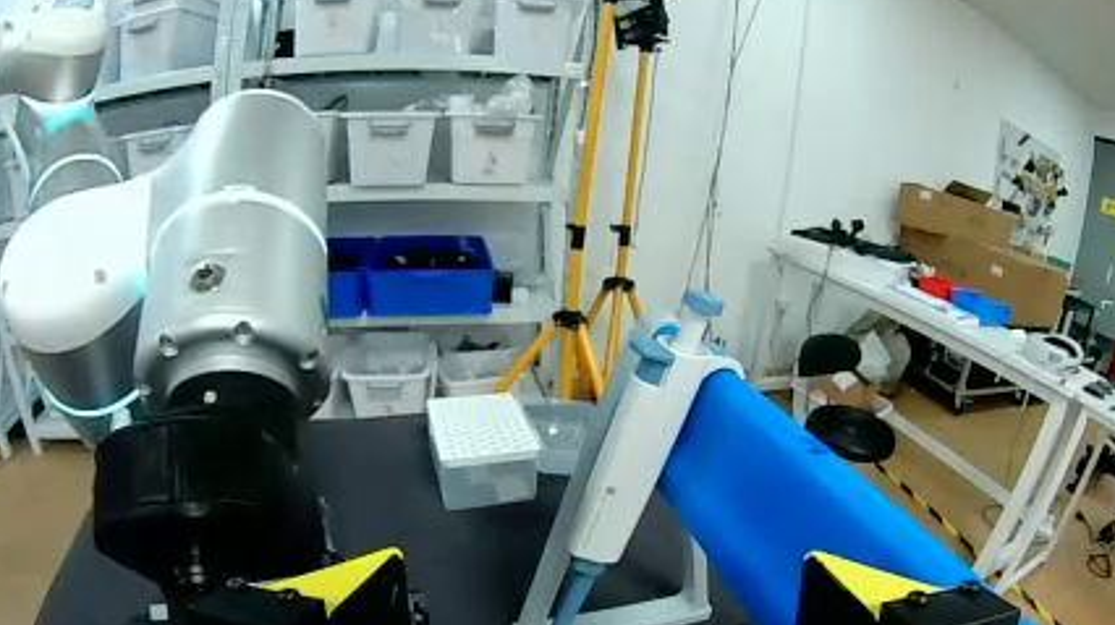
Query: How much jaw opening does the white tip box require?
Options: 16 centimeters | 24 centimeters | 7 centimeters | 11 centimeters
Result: 11 centimeters
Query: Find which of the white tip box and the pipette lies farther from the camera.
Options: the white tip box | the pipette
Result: the white tip box
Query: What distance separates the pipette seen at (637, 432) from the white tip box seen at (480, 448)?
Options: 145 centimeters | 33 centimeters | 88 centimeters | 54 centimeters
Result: 33 centimeters
